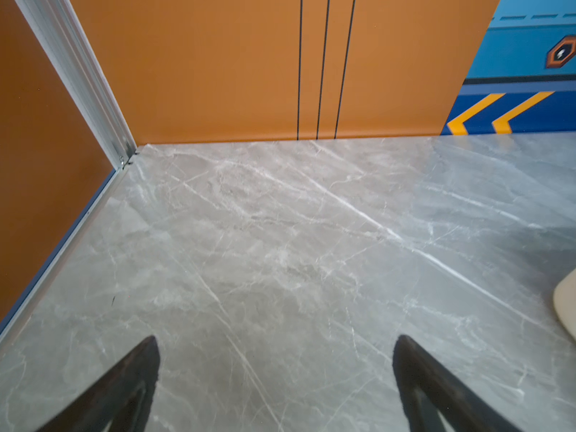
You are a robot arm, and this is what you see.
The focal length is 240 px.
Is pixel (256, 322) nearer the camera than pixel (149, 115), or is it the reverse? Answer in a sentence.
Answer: It's pixel (256, 322).
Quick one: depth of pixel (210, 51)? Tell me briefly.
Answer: Roughly 36.7cm.
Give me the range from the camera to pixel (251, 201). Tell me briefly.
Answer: Roughly 33.4cm from the viewpoint.
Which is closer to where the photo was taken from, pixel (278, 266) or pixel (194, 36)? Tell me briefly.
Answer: Going with pixel (278, 266).
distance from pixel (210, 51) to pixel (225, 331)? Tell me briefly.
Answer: roughly 37.2cm
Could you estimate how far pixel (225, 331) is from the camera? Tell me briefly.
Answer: Roughly 22.2cm.
